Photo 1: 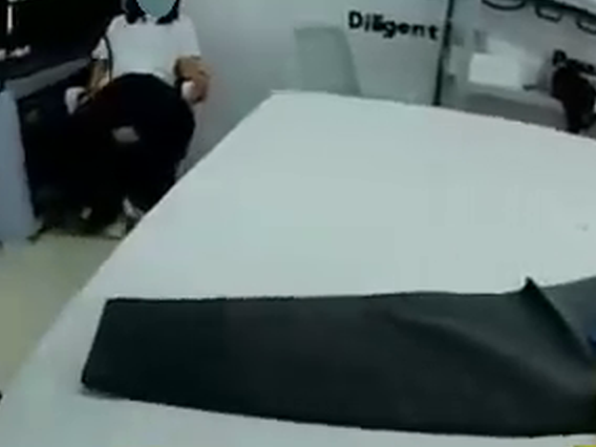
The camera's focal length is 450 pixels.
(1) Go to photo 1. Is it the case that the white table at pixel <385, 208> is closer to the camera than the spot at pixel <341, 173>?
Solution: Yes.
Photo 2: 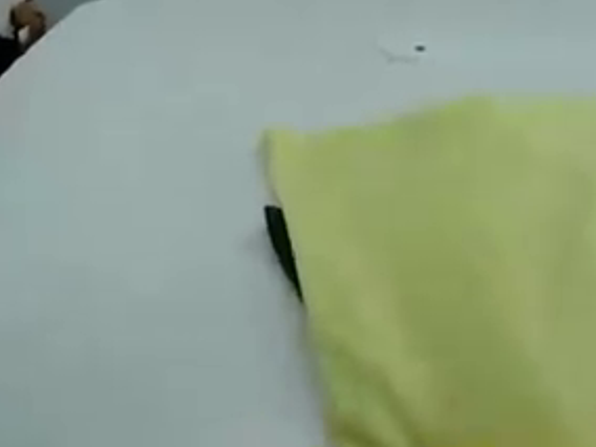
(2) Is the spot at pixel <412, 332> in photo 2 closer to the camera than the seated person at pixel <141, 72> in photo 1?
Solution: Yes.
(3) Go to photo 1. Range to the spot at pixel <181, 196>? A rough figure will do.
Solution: 0.45 m.
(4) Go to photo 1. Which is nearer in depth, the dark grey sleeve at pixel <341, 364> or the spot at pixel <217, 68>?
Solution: The dark grey sleeve at pixel <341, 364>.
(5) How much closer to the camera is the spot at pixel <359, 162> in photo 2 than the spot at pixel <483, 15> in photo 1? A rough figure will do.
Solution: 2.05 m.
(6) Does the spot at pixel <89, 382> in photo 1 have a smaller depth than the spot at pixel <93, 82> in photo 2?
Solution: Yes.
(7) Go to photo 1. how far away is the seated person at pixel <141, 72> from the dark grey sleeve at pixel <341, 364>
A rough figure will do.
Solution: 1.83 m.
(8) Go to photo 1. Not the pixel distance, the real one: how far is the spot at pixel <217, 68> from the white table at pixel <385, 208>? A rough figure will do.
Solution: 2.26 m.
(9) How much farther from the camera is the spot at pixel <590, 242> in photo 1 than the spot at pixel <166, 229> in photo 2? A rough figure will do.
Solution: 0.21 m.
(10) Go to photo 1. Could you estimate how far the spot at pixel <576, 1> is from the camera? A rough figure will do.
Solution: 1.61 m.
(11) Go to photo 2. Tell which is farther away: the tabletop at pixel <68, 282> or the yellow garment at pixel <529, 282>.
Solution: The tabletop.
